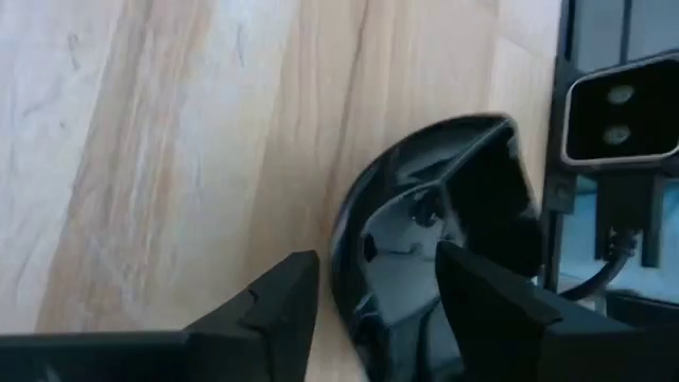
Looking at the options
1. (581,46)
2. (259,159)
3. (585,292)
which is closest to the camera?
(259,159)

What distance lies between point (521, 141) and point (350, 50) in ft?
0.32

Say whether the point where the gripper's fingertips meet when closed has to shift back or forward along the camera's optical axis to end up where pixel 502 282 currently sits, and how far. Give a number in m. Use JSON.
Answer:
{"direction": "back", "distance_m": 0.035}

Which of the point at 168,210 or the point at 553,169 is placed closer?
the point at 168,210

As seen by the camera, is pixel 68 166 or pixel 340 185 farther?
pixel 340 185

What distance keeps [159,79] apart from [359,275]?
0.265ft

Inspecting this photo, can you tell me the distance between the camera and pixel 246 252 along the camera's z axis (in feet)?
0.35

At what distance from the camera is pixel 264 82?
0.11m

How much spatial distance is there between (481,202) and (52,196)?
4.83 inches

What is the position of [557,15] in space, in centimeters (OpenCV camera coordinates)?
(11.6, -9.7, 18.3)

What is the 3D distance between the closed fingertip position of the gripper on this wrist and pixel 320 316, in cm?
2.9

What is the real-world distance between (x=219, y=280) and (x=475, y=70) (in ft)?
0.45

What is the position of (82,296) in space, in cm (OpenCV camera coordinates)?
(-6.7, 2.6, 8.8)

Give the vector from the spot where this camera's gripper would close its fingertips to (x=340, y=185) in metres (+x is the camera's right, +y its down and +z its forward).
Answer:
(-0.011, -0.022, 0.012)

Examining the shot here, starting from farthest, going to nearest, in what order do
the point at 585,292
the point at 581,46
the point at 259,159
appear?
the point at 581,46, the point at 585,292, the point at 259,159

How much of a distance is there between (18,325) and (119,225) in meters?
0.03

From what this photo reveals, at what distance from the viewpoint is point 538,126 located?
172 mm

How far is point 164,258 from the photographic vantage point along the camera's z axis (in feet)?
0.32

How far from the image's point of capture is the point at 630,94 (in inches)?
5.61

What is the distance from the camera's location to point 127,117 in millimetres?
94

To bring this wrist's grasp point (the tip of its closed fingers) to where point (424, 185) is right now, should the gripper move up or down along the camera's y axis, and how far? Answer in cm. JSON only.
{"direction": "up", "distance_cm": 2.2}

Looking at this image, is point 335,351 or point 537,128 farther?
point 537,128

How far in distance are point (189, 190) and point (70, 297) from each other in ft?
0.13

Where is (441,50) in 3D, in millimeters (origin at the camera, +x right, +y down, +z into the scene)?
(43, -62, 146)

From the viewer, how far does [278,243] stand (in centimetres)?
11.1

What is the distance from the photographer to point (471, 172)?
110 millimetres

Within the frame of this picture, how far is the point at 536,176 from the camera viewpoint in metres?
0.17
